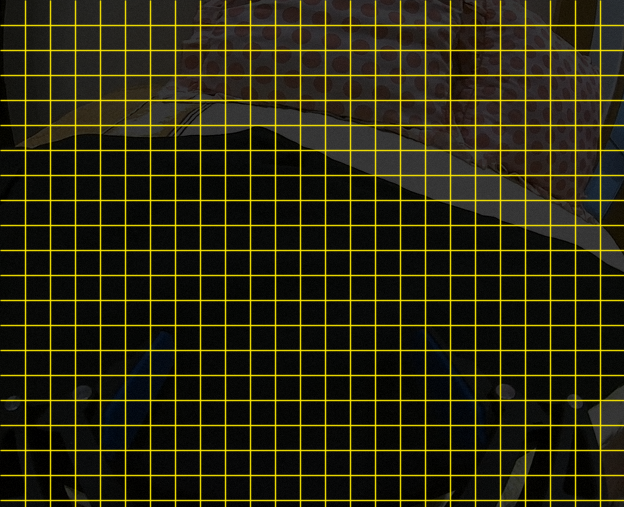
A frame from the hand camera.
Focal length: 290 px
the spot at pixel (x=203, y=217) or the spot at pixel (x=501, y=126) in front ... The spot at pixel (x=203, y=217).
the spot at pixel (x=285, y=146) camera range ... 23.2cm.
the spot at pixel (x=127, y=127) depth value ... 28.1cm.
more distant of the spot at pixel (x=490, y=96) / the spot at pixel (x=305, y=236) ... The spot at pixel (x=490, y=96).
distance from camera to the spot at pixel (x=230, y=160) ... 18.7cm.
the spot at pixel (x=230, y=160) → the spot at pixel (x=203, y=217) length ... 5.4cm.
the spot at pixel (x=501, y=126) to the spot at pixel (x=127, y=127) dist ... 59.3cm.
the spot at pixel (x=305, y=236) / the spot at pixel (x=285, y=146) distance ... 10.5cm.
